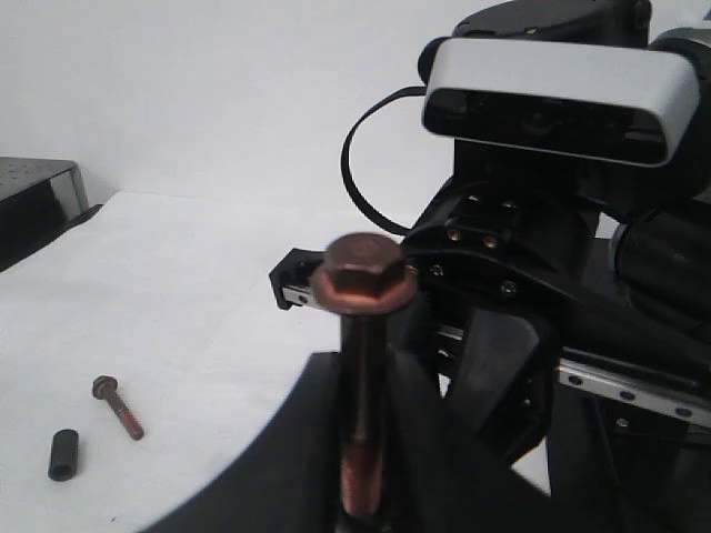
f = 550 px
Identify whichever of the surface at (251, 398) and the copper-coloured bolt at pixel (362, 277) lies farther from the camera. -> The surface at (251, 398)
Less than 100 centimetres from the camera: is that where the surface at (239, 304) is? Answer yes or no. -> Yes
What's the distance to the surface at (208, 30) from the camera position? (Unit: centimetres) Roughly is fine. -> Approximately 69 centimetres
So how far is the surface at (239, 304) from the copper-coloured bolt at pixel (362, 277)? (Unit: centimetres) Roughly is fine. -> Approximately 49 centimetres
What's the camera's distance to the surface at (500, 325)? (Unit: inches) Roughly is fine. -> Approximately 6 inches
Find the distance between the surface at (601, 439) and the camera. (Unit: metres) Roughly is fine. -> Approximately 0.39 metres
